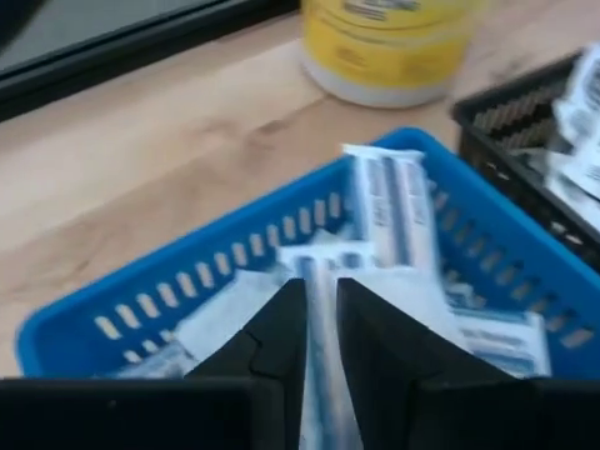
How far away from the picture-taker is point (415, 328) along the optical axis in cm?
7.6

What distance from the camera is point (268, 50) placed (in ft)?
0.958

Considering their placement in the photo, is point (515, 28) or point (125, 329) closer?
point (125, 329)

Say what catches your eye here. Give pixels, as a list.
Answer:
- strip packet [320,328]

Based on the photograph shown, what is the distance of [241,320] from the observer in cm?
14.8

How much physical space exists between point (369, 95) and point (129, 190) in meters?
0.152

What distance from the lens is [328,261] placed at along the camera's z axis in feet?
0.473

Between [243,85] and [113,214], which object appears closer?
[113,214]

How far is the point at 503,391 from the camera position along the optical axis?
0.039m

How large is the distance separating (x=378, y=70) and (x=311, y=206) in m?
0.116

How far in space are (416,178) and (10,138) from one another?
0.783 ft

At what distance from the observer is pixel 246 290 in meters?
0.154

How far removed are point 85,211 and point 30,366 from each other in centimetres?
12.1

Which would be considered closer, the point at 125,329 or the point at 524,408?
the point at 524,408

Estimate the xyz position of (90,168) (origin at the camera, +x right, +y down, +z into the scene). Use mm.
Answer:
(-121, -33, 229)

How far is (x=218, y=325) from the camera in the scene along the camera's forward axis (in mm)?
150

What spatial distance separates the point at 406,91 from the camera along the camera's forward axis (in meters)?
0.248

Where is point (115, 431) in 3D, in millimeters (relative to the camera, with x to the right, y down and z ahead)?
(-17, 19, 35)
